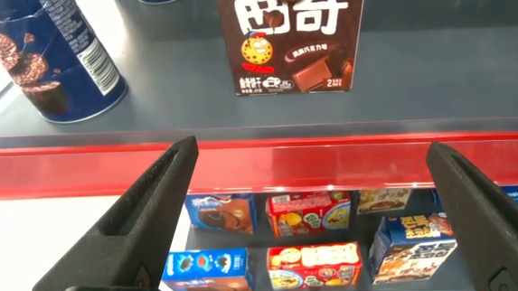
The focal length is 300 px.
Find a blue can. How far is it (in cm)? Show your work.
Pixel: (58, 54)
Edges: (13, 80), (92, 30)
Size in the image = sqrt((92 - 13)**2 + (80 - 30)**2) = 93 px
Physical size ~ 6.1 cm
Depth = focal length * physical size / size in the image = 300 * 6.1 / 93 = 19.7 cm
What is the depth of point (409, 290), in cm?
49.4
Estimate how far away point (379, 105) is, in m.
0.217
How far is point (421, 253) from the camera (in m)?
0.433
